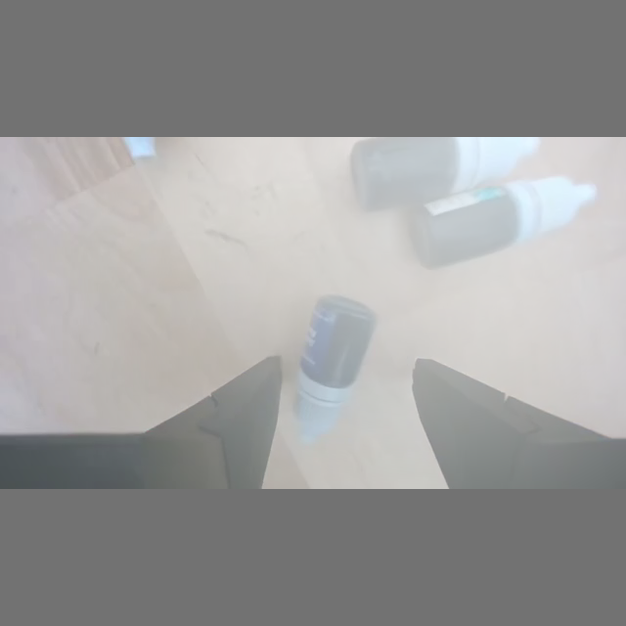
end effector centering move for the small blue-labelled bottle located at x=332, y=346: Left: 0.5 cm; up: 1.4 cm
